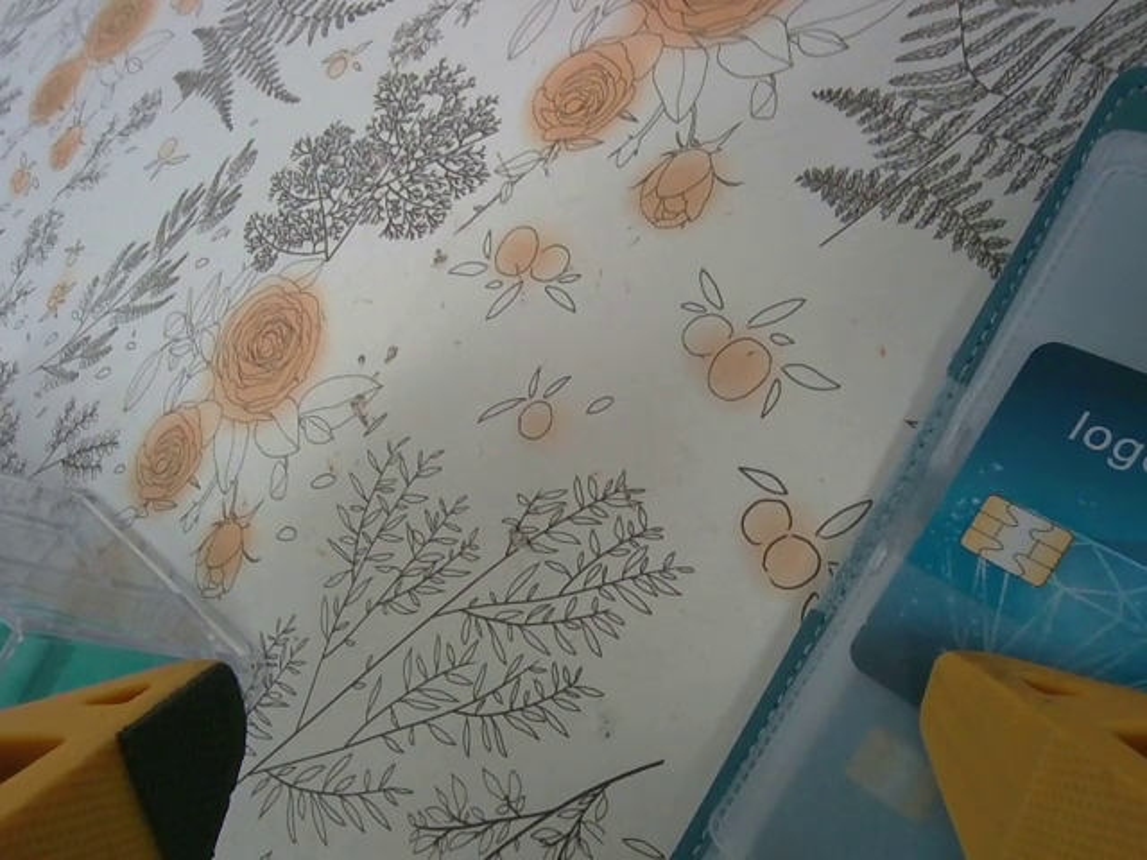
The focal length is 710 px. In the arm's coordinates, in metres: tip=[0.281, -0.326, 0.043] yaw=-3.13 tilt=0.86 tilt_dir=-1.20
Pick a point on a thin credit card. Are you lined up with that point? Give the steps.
Thin credit card: at (1026, 565)
Where the gripper would land, going straight down: (659, 689)
Error right in the picture ≈ 0.057 m
Error up in the picture ≈ 0.015 m
Picture right, in the arm's axes = (cos(yaw), sin(yaw)) = (cos(-3.13), sin(-3.13)) = (-1.000, -0.012)
Picture up, in the arm's axes = (-sin(yaw), cos(yaw)) = (0.012, -1.000)
Move = error right × picture right + error up × picture up = 0.057 × (-1.000, -0.012) + 0.015 × (0.012, -1.000) = (-0.057, -0.016) m
New position = tip + move = (0.281, -0.326) + (-0.057, -0.016) = (0.224, -0.342) m
Length of the move = √((-0.057)² + (-0.016)²) = 0.059 m
Lined up (within 0.02 m)? 0.059 ≥ 0.02, so no
